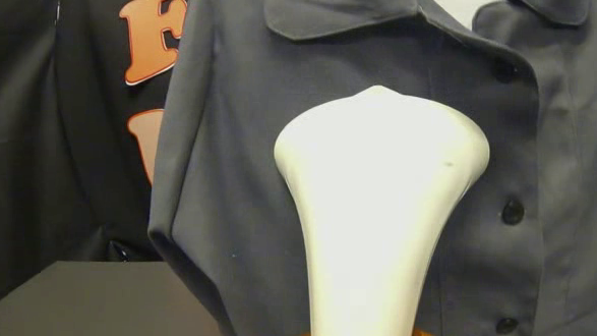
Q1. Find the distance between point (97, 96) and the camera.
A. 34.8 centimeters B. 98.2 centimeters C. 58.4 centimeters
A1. B

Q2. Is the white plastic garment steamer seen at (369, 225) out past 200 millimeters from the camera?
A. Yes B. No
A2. B

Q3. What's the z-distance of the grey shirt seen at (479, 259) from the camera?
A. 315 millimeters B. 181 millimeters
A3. B

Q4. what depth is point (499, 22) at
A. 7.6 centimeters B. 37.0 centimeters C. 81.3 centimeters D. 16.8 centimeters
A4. D

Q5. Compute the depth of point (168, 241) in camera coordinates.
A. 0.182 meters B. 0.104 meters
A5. A

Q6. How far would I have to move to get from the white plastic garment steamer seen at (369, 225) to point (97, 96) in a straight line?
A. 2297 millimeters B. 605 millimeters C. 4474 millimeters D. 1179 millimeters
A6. D

